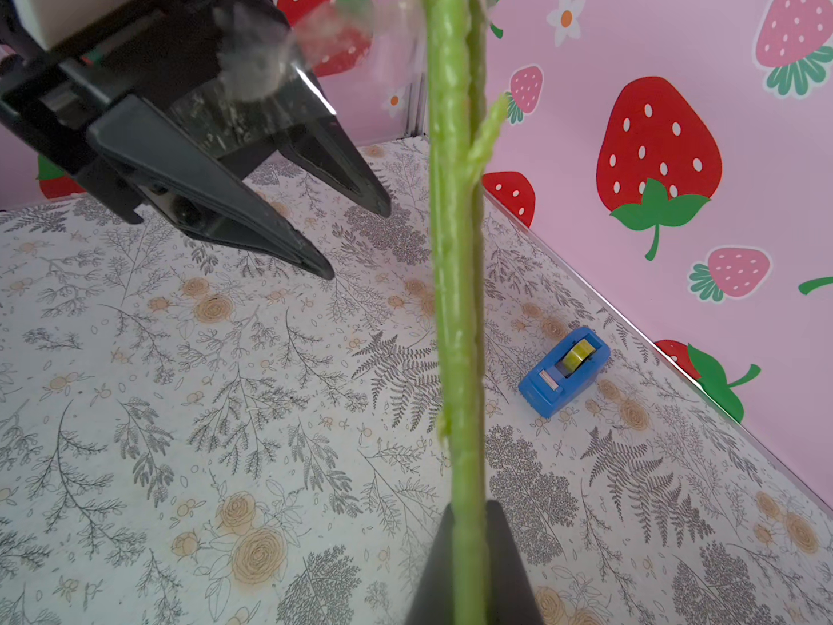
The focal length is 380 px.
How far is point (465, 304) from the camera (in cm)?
6.2
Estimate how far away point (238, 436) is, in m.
0.372
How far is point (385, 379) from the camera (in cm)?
44.8
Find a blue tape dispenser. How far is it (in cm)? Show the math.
Location: (566, 370)
Opposite edges: (548, 354), (582, 389)
Size in the image = √((582 - 548)² + (389 - 354)²) = 49 px
True size ≈ 5.6 cm
Depth = focal length · true size / size in the image = 380 · 5.6 / 49 = 43.4 cm
